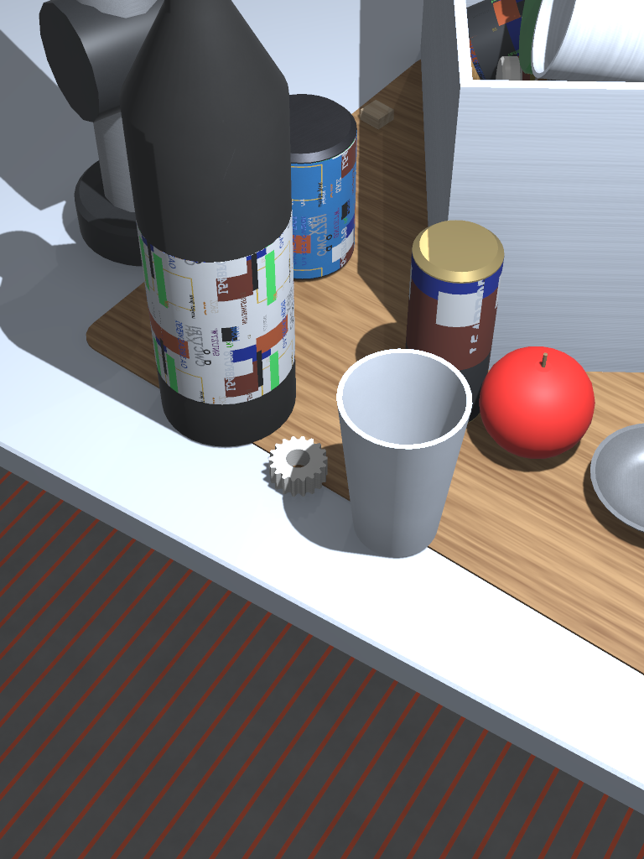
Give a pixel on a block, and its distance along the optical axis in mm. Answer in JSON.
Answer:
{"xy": [376, 114], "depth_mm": 1032}

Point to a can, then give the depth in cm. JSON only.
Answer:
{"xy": [455, 298], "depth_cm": 74.1}

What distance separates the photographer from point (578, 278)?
0.802 meters

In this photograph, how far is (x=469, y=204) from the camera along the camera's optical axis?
2.495 feet

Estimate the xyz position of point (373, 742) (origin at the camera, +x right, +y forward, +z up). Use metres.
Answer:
(0.067, 1.698, -0.409)

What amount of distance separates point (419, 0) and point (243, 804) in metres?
1.000

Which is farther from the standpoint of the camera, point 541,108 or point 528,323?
point 528,323

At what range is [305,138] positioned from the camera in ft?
2.791

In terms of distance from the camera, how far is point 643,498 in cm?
79.0

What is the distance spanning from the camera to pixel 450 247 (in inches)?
29.30

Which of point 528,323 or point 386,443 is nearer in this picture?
point 386,443

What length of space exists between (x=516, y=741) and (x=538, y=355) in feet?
0.752

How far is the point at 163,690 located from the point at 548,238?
1131 mm

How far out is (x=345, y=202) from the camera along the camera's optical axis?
88.5 centimetres

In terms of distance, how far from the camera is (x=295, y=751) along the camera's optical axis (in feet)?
5.547

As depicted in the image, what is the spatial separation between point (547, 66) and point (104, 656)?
3.842 feet

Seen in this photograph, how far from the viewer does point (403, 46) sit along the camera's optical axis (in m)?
1.119

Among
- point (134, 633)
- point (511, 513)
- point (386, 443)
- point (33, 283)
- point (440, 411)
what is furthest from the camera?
point (134, 633)

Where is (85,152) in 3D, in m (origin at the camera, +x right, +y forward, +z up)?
(-0.186, 1.023, 0.218)
